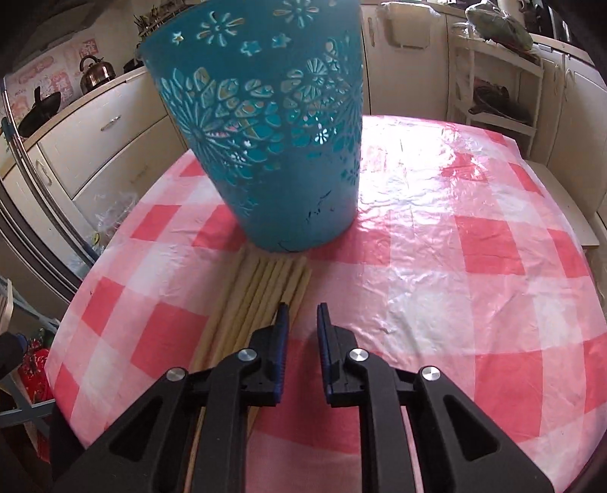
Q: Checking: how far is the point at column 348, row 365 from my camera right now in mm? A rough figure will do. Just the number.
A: 77
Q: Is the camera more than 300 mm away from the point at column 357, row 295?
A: No
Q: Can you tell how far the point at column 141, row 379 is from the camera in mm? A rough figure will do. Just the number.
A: 116
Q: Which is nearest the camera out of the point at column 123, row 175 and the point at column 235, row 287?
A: point at column 235, row 287
